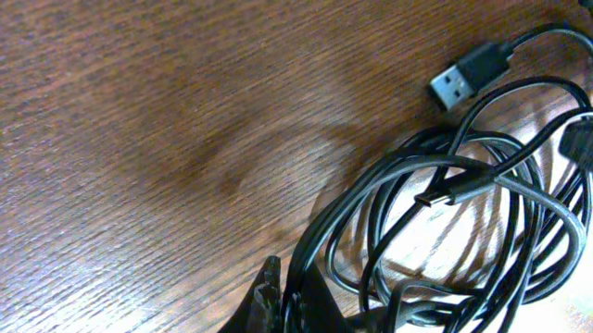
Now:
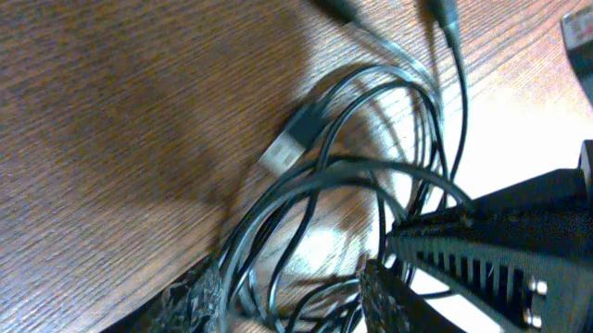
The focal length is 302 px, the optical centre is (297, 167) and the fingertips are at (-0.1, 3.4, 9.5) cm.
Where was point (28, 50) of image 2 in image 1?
[106, 37]
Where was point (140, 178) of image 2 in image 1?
[203, 178]
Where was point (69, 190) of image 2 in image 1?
[134, 184]
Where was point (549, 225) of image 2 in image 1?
out of view
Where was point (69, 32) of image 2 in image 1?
[146, 18]
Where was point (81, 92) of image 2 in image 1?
[152, 82]
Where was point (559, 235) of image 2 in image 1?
out of view
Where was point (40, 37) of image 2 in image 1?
[118, 23]
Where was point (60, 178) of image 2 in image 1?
[126, 172]
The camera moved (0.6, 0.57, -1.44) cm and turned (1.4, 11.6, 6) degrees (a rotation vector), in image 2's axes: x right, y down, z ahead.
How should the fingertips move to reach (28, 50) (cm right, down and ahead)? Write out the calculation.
Match in image 1: (106, 37)
Lens distortion: small
With the camera's turn undone = (106, 37) rotated by (-1.4, -11.6, -6) degrees = (-6, 51)
Shift in x = -6 - 28 = -34 px
Pixels from centre = -6 - 297 = -303 px
Depth = (focal length · move right - pixels from centre · move ahead) / shift = (302 · 0.6 - (-303) · (-1.44)) / (-34) = (181.2 - 436.32) / (-34) = -255.12 / (-34) = 7.5 cm
Right of the camera = (x - centre x) · depth / focal length = (28 - 297) · 7.5 / 302 = -6.7 cm
Down from the camera = (y - centre y) · depth / focal length = (50 - 167) · 7.5 / 302 = -2.9 cm
From the fingertips = (right, down, depth) - fingertips = (-6.7, -2.9, 7.5) - (-0.1, 3.4, 9.5) = (-6.6, -6.3, -2.0) cm
Would closing now pinch that exact spot? no
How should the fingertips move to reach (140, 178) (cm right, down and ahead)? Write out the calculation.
Match in image 1: (203, 178)
Lens distortion: small
With the camera's turn undone = (203, 178) rotated by (-1.4, -11.6, -6) degrees = (133, 201)
Shift in y = 201 - 178 = 23 px
Pixels from centre = 201 - 167 = 34 px
Depth = (focal length · move down - pixels from centre · move ahead) / shift = (302 · 0.57 - 34 · (-1.44)) / 23 = (172.14 - (-48.96)) / 23 = 221.1 / 23 = 9.6 cm
Right of the camera = (x - centre x) · depth / focal length = (140 - 297) · 9.6 / 302 = -5.0 cm
Down from the camera = (y - centre y) · depth / focal length = (178 - 167) · 9.6 / 302 = 0.3 cm
From the fingertips = (right, down, depth) - fingertips = (-5.0, 0.3, 9.6) - (-0.1, 3.4, 9.5) = (-4.9, -3.1, 0.1) cm
Would closing now pinch that exact spot? no
